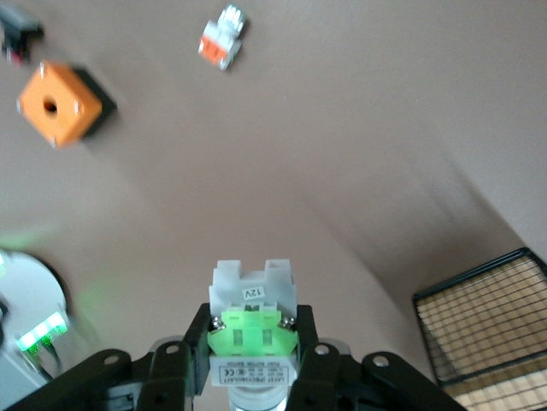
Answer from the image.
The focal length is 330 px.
[INFO] camera depth of the point at [419, 222]: 17.0 inches
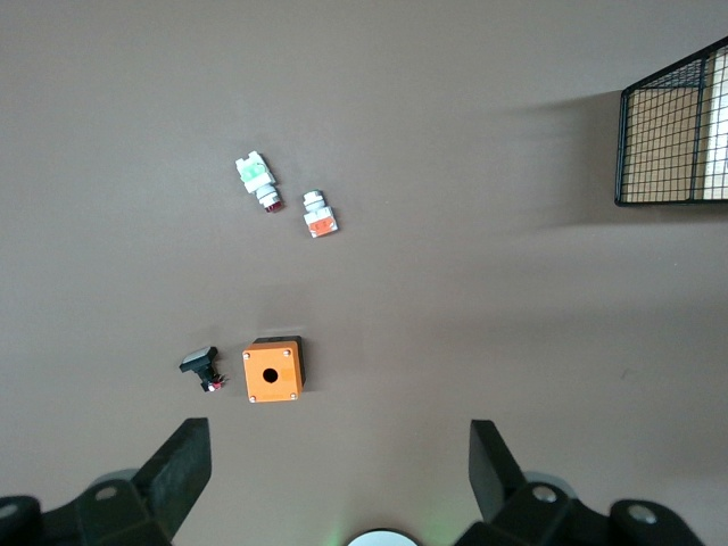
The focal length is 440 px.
[INFO] camera depth of the point at [420, 355]: 26.3 inches
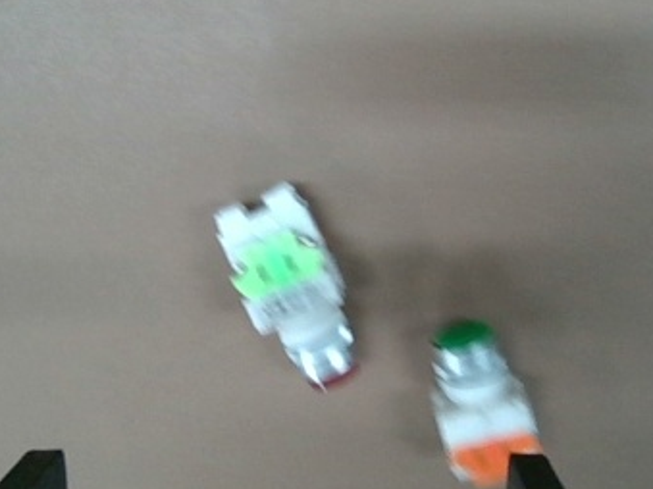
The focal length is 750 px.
[INFO] camera depth of the point at [14, 47]: 12.0 inches
